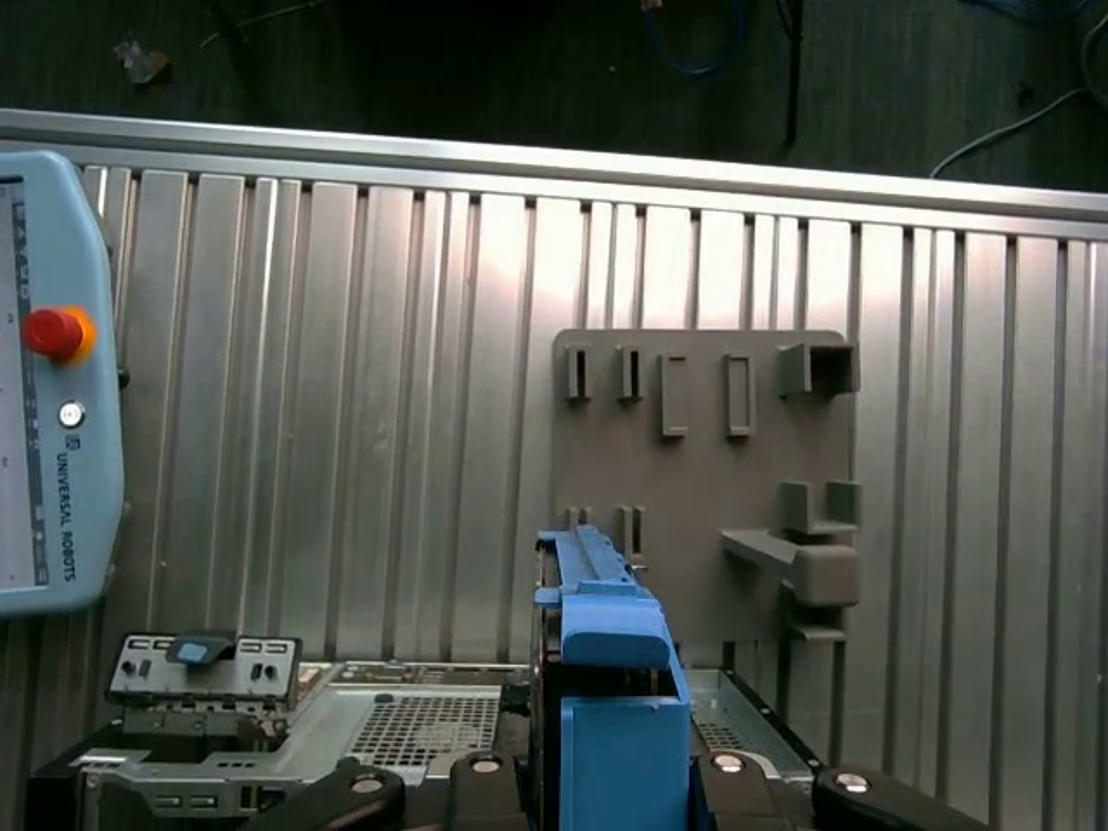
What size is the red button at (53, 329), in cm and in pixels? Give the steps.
Actual size: about 2.9 cm
Edge pixels: (44, 356), (61, 310)
Apparent size = sqrt((61 - 44)^2 + (356 - 310)^2) = 49 px
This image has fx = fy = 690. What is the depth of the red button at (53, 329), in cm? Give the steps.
Depth = focal length * actual size / apparent size = 690 * 2.9 / 49 = 40.8 cm
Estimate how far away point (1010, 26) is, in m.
1.393
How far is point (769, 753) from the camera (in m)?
0.351
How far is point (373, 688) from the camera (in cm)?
41.0
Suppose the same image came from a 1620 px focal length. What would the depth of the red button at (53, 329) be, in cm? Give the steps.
Depth = focal length * actual size / apparent size = 1620 * 2.9 / 49 = 95.9 cm
